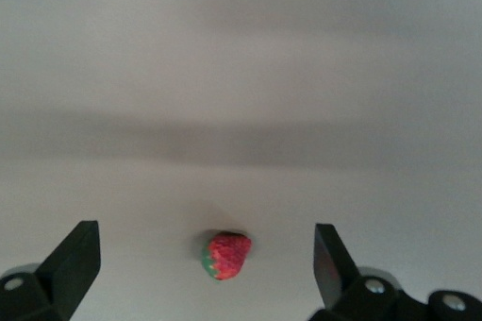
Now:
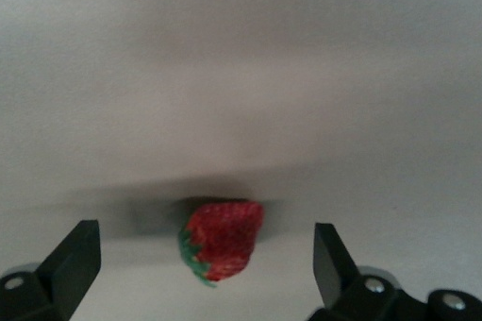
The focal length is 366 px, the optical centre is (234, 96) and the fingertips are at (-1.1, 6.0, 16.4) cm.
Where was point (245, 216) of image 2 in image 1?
[241, 246]
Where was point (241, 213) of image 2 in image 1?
[239, 244]
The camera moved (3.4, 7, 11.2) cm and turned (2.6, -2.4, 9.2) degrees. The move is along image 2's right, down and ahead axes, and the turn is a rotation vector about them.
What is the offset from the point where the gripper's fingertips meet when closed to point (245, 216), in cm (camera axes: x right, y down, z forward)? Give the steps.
Same point in image 1: (241, 246)
Lens distortion: small
With the camera's turn undone = (241, 246) rotated by (-2.6, 2.4, -9.2) degrees = (282, 262)
Parallax in y = 262 - 216 = 46 px
Pixels from centre = 262 - 96 = 166 px
Depth = (focal length × move down - pixels from centre × move ahead) / parallax = (366 × 7 - 166 × 11.2) / 46 = (2562 - 1859.2) / 46 = 702.8 / 46 = 15.3 cm
Right of the camera = (x - centre x) × depth / focal length = (245 - 234) × 15.3 / 366 = 0.5 cm
Down from the camera = (y - centre y) × depth / focal length = (216 - 96) × 15.3 / 366 = 5.0 cm
Offset = (right, down, depth) - fingertips = (0.5, 5.0, 15.3) - (-1.1, 6.0, 16.4) = (1.6, -1.0, -1.1) cm
If I closed now, would that point be between the fingertips? maybe
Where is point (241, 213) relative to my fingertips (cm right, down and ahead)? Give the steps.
Same point in image 1: (239, 244)
Lens distortion: small
With the camera's turn undone = (239, 244) rotated by (-2.6, 2.4, -9.2) degrees = (280, 260)
Parallax in y = 260 - 213 = 47 px
Pixels from centre = 260 - 96 = 164 px
Depth = (focal length × move down - pixels from centre × move ahead) / parallax = (366 × 7 - 164 × 11.2) / 47 = (2562 - 1836.8) / 47 = 725.2 / 47 = 15.4 cm
Right of the camera = (x - centre x) × depth / focal length = (241 - 234) × 15.4 / 366 = 0.3 cm
Down from the camera = (y - centre y) × depth / focal length = (213 - 96) × 15.4 / 366 = 4.9 cm
Offset = (right, down, depth) - fingertips = (0.3, 4.9, 15.4) - (-1.1, 6.0, 16.4) = (1.4, -1.1, -1.0) cm
If I closed now, would that point be between the fingertips? maybe
